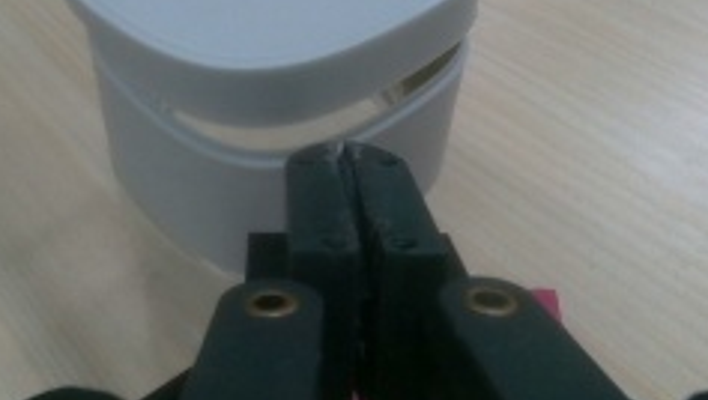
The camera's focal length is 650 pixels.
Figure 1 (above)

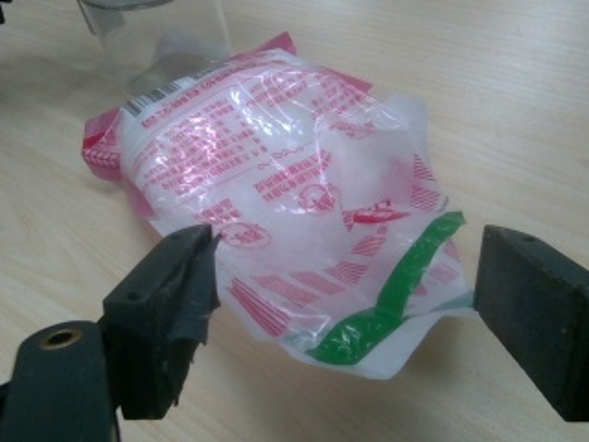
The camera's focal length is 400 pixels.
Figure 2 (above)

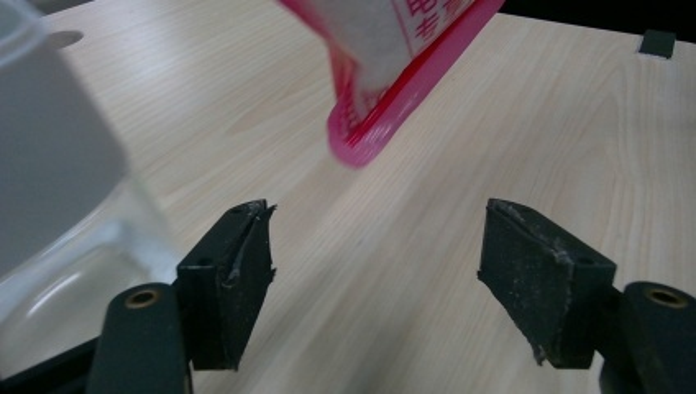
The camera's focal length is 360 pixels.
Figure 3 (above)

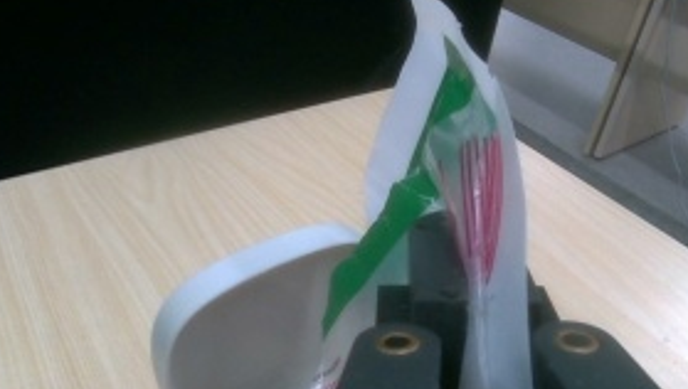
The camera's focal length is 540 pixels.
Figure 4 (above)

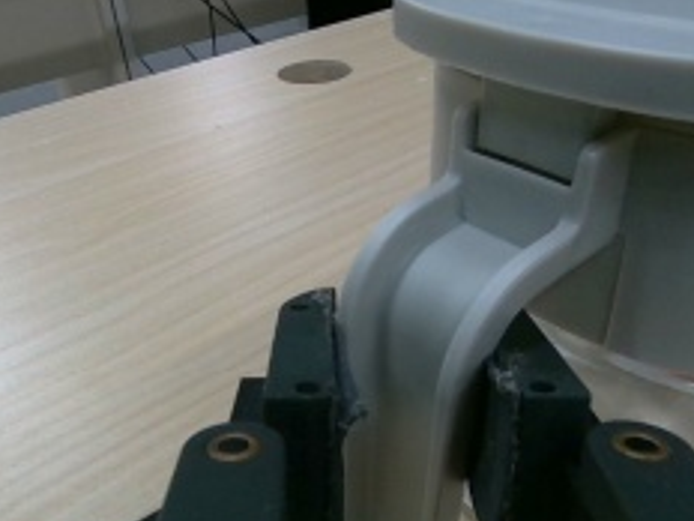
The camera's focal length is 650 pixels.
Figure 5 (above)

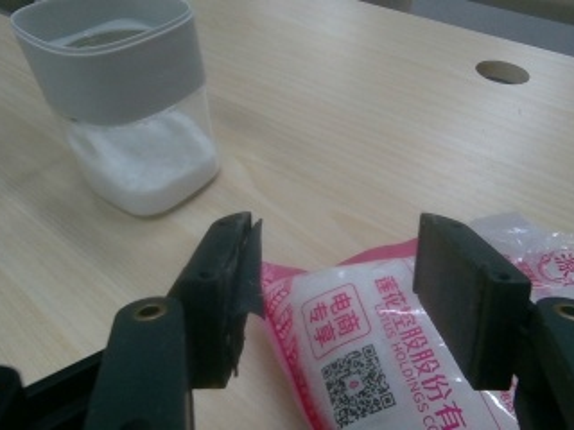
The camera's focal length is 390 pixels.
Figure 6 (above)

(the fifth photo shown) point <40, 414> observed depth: 18.6 cm
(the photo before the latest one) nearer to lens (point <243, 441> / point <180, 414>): Point <243, 441>
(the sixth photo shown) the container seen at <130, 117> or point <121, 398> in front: Point <121, 398>
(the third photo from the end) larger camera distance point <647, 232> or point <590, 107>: Point <590, 107>
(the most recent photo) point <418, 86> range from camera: 34.9 cm
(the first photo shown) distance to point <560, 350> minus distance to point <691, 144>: -22.3 cm
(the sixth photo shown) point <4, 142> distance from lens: 29.6 cm
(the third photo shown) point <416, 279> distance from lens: 14.4 cm
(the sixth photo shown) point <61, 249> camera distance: 22.5 cm
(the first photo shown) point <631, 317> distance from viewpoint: 22.7 cm
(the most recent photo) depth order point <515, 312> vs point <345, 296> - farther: Point <345, 296>
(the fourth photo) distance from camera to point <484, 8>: 113.0 cm
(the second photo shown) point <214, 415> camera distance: 14.8 cm
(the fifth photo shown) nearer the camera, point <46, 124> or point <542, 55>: Point <542, 55>
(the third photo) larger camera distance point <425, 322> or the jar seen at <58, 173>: Point <425, 322>
